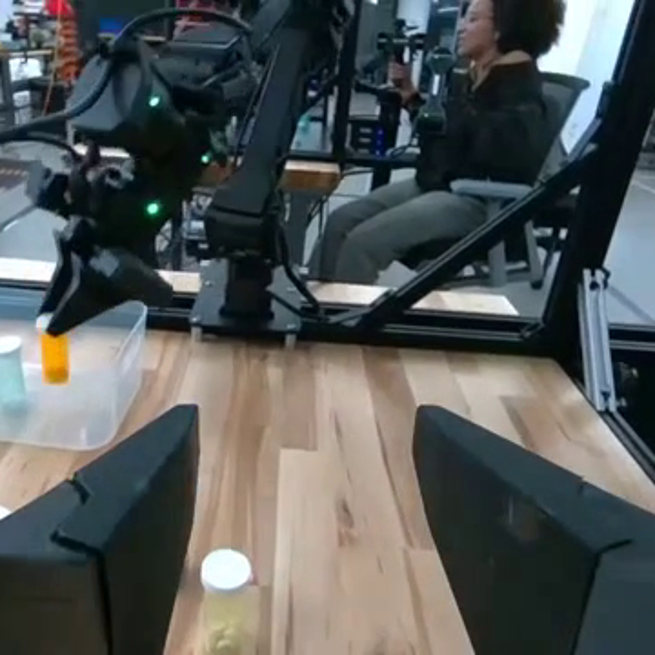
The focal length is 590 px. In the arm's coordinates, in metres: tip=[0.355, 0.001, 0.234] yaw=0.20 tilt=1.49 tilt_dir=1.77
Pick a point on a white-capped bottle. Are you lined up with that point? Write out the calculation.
White-capped bottle: at (222, 583)
Where the gripper would land if it went straight down: below the picture
Offset right in the picture ≈ -0.024 m
Offset up in the picture ≈ 0.135 m
Picture right, in the arm's axes = (cos(yaw), sin(yaw)) = (cos(0.20), sin(0.20)) = (0.980, 0.199)
Picture up, in the arm's axes = (-sin(yaw), cos(yaw)) = (-0.199, 0.980)
Move = offset right × picture right + offset up × picture up = -0.024 × (0.980, 0.199) + 0.135 × (-0.199, 0.980) = (-0.050, 0.128) m
Goal = tip + move = (0.355, 0.001) + (-0.050, 0.128) = (0.305, 0.129) m
Length of the move = √((-0.050)² + 0.128²) = 0.137 m
Lined up (within 0.02 m)? 0.137 ≥ 0.02, so no
